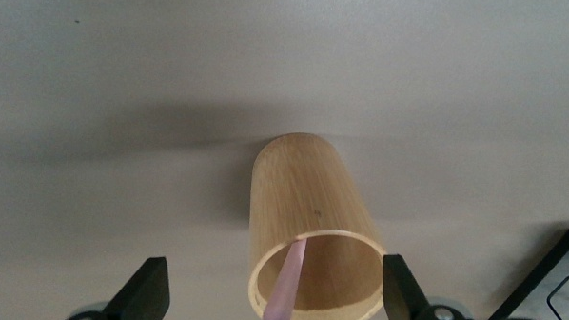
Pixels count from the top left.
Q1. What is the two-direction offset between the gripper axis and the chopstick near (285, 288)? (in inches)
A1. right by 0.1, then down by 0.8

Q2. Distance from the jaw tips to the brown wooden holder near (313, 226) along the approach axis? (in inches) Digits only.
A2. 1.3

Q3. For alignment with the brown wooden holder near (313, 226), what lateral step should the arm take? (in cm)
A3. right by 1.8

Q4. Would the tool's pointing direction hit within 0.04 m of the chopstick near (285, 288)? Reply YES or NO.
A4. YES

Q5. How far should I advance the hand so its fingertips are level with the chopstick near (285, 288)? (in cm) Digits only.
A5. 1.4

